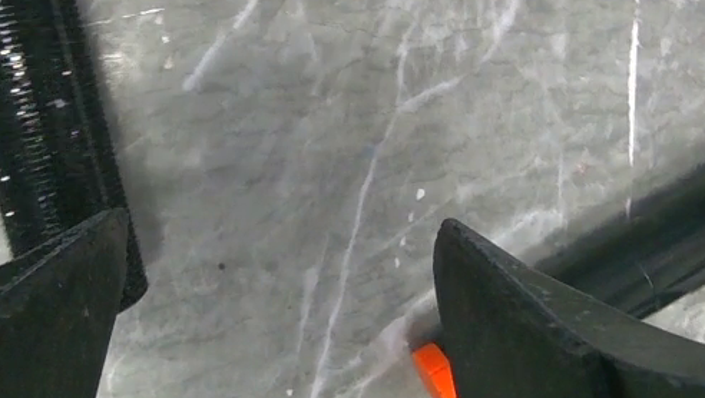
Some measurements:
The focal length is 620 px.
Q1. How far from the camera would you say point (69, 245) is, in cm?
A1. 11.4

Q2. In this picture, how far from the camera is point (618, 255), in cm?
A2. 25.6

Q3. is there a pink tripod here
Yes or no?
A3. no

